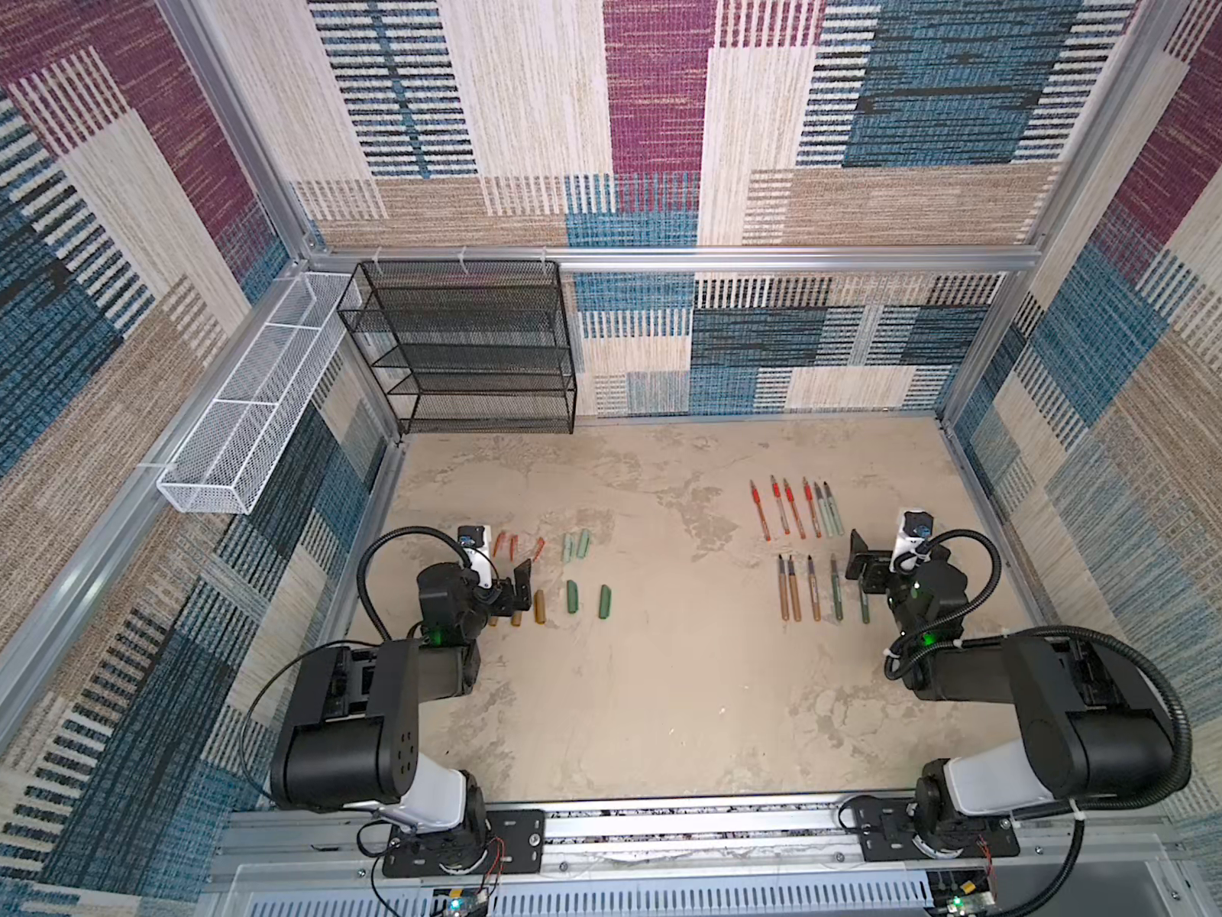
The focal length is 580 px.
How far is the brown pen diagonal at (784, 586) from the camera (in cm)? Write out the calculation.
Real span: about 11.4 cm
Opposite edges: (782, 554), (787, 619)
Span in pixels = sqrt((787 - 782)^2 + (619 - 554)^2) = 65 px
Distance = focal length * real span / span in pixels = 580 * 11.4 / 65 = 101.7 cm
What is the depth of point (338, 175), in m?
0.86
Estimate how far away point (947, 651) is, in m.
0.68
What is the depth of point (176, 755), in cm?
69.6
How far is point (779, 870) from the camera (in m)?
0.73
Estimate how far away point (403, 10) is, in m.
0.70
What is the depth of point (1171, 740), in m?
0.45
